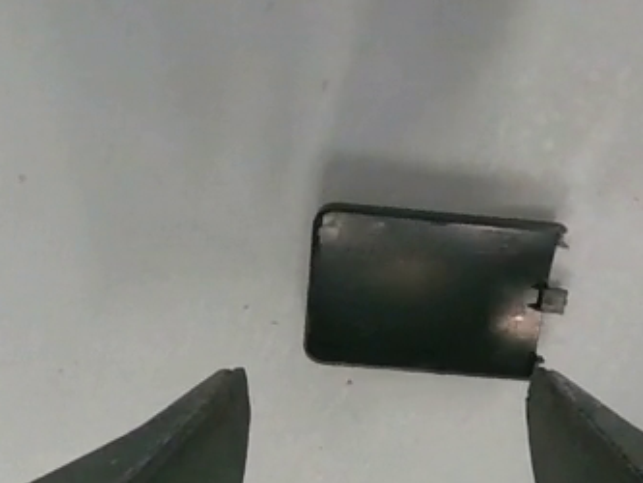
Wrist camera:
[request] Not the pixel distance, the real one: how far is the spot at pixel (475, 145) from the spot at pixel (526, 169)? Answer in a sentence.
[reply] Measured in 3D, the distance from the spot at pixel (475, 145) to the spot at pixel (526, 169) is 1.3 cm.
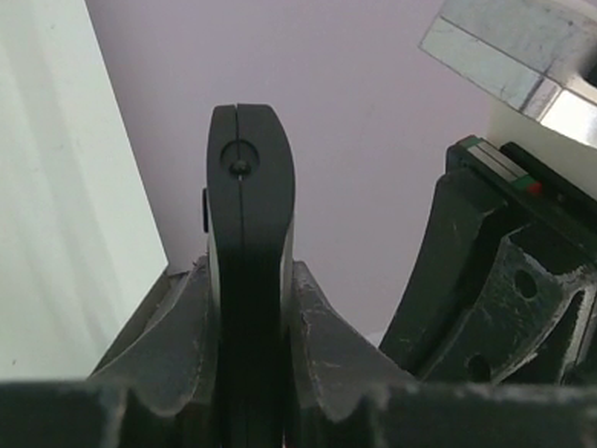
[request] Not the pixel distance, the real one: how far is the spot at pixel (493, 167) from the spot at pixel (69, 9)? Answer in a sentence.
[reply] Measured in 3D, the distance from the spot at pixel (493, 167) to the spot at pixel (69, 9) is 57.2 cm.
